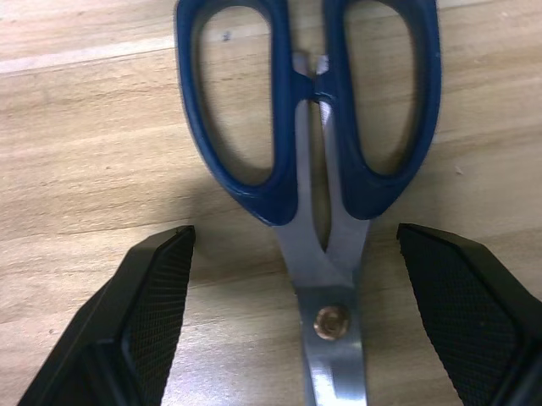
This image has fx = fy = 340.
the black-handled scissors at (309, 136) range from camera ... 4 in
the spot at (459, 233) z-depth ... 4 in
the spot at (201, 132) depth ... 4 in
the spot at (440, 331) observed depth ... 3 in
